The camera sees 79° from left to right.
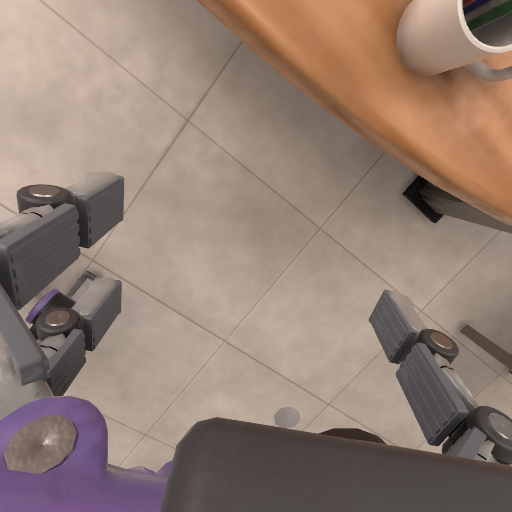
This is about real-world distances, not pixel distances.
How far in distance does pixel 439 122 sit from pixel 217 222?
0.852m

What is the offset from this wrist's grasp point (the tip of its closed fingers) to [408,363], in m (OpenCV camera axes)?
(0.063, 0.032, -0.028)

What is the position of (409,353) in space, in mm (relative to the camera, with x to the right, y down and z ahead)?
(62, 40, 126)

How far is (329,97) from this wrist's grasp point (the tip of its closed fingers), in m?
0.275

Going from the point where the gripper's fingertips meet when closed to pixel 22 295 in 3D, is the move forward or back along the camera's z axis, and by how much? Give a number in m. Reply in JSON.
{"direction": "back", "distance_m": 0.072}

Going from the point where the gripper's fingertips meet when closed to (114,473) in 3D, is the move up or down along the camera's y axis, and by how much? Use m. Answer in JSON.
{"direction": "down", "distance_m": 0.017}

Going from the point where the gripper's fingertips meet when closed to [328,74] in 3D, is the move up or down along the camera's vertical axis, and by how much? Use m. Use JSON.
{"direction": "up", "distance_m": 0.200}

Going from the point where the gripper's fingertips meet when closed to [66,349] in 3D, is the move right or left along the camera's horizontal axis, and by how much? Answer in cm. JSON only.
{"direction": "left", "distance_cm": 6.9}

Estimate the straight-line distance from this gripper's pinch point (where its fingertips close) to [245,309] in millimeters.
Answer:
1114

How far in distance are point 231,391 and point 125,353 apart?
0.482 meters

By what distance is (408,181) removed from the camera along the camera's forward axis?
114.7 centimetres

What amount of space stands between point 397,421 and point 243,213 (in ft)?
4.225

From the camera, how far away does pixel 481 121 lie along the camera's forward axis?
0.351m

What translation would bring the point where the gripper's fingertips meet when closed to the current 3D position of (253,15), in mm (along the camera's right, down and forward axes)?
(-1, -244, 146)

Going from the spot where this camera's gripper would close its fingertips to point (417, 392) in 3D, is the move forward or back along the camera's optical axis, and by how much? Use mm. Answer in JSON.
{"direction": "back", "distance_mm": 38}

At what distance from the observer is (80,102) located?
0.964 meters

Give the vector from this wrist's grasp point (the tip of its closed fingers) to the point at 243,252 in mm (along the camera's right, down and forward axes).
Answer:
(-46, -24, 1018)

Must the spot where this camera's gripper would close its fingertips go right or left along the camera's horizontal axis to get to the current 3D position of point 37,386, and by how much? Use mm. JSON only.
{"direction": "left", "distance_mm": 36}

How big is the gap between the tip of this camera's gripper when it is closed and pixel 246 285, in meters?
1.068

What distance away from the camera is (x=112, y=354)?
1.254m
